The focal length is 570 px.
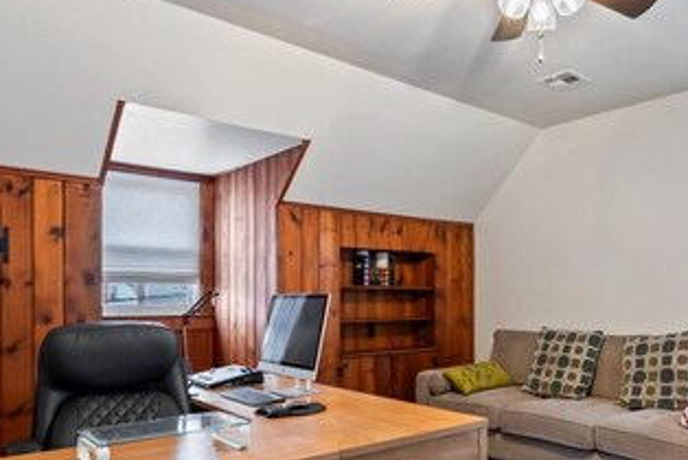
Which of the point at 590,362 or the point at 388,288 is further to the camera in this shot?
the point at 388,288

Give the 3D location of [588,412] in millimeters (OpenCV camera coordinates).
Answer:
(1443, 1083, 3072)

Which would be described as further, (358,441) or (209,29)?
(209,29)

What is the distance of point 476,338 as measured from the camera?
514cm

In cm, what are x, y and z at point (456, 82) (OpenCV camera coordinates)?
(75, -93, 372)

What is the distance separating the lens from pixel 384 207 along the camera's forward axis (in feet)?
15.7

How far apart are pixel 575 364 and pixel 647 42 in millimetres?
2079

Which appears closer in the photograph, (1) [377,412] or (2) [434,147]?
(1) [377,412]

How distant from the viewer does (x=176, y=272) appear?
200 inches

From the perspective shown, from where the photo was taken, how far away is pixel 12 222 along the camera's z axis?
356cm

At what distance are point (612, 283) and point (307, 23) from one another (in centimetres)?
267

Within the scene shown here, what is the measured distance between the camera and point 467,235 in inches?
208

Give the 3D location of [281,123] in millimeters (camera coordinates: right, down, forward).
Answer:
(-335, -638, 3857)

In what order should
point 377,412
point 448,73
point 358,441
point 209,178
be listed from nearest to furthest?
point 358,441
point 377,412
point 448,73
point 209,178

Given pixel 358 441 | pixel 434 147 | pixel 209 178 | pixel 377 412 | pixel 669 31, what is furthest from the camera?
pixel 209 178

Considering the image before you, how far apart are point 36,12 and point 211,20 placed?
0.71 metres

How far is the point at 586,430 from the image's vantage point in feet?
9.54

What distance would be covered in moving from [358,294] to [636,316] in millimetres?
2278

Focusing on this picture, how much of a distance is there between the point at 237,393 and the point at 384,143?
7.25ft

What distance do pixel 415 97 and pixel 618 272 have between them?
1917 mm

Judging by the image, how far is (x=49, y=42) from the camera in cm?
312

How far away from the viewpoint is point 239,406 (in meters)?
2.44

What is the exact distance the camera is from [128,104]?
11.5ft
